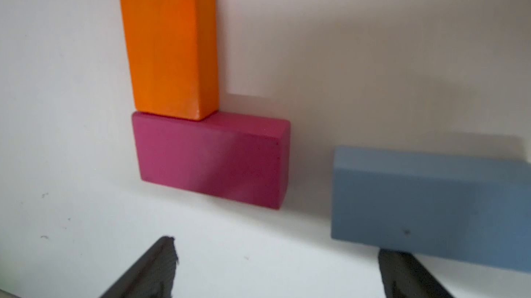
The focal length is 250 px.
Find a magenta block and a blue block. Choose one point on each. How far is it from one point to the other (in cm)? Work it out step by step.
Magenta block: at (213, 159), depth ≈ 9.2 cm
Blue block: at (440, 207), depth ≈ 7.5 cm
Offset across the image ≈ 7.5 cm
Depth offset = 9.2 - 7.5 = 1.7 cm
Straight-line distance = √(offset across the image² + depth offset²) = √(7.5² + 1.7²) = 7.7 cm
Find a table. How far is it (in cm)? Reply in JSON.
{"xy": [35, 90], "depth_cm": 12.1}
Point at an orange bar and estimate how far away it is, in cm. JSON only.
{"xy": [163, 9], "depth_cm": 8.2}
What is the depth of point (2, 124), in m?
0.13
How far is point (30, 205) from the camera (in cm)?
14.6
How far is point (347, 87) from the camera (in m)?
0.09
